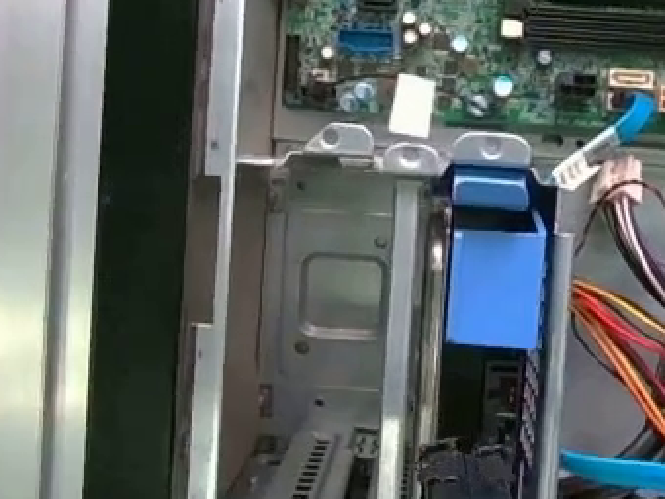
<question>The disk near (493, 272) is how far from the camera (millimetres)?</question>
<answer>Roughly 174 mm.</answer>
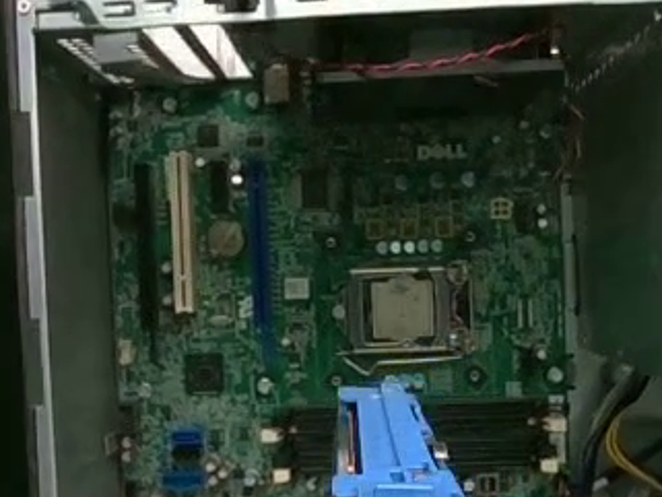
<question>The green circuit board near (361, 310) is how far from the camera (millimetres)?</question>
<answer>Roughly 435 mm.</answer>
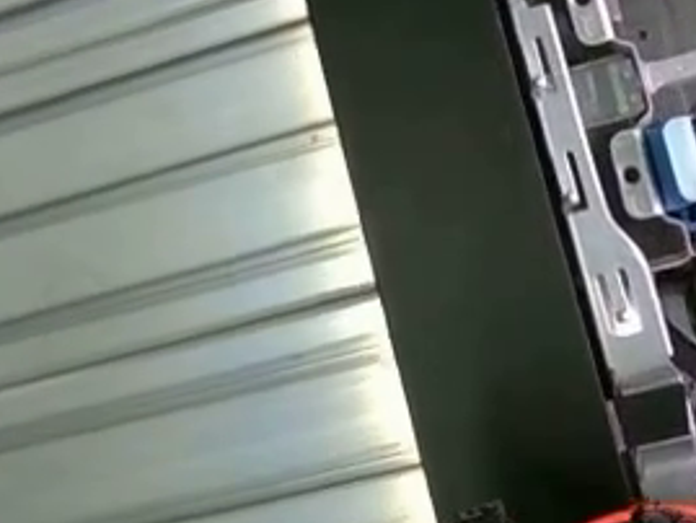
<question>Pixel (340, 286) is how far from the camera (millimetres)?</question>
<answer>Roughly 379 mm.</answer>
